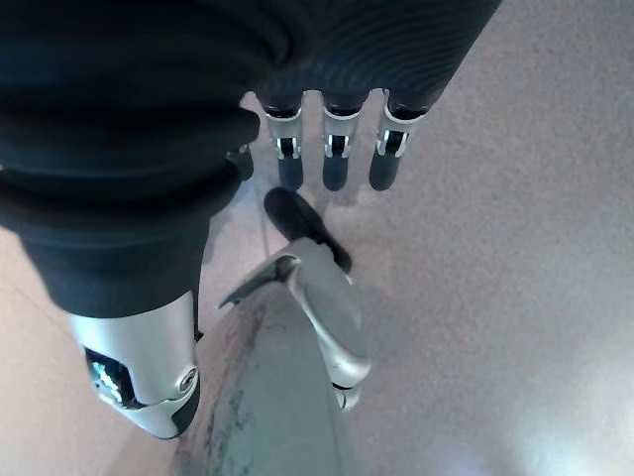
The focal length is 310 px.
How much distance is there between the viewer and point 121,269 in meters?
0.065

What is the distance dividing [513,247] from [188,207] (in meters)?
0.599

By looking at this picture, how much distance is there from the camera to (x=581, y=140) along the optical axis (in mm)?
496

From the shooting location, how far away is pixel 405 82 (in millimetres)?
94

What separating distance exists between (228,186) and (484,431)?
0.714 metres

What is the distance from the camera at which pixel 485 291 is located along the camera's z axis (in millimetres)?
545

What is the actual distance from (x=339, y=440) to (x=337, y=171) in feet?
0.537

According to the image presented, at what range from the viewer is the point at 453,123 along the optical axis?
50.7cm

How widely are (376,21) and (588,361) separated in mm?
723

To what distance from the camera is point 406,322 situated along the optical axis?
56.5cm

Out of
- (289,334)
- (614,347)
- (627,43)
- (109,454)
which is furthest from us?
(109,454)

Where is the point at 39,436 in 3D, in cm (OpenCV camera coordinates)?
(-56.7, 39.4, 66.9)

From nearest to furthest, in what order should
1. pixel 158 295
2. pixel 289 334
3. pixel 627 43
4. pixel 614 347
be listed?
pixel 158 295 → pixel 289 334 → pixel 627 43 → pixel 614 347

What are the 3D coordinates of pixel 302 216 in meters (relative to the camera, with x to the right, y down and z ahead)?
(0.000, -0.060, 0.508)

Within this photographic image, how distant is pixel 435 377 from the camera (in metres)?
0.577

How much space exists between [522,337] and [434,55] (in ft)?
2.030

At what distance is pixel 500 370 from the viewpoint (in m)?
0.564

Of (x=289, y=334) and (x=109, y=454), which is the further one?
(x=109, y=454)

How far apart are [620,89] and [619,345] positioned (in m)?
0.423

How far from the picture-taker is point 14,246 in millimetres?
615

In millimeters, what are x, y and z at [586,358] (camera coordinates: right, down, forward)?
(497, 184, 548)

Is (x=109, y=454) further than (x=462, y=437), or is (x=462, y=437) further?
(x=109, y=454)
